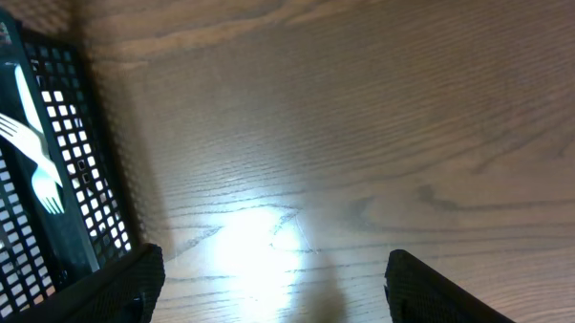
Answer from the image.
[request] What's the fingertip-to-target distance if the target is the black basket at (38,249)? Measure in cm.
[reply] 35.4 cm
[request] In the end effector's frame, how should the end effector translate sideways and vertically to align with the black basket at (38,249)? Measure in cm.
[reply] left by 25.5 cm and down by 15.9 cm
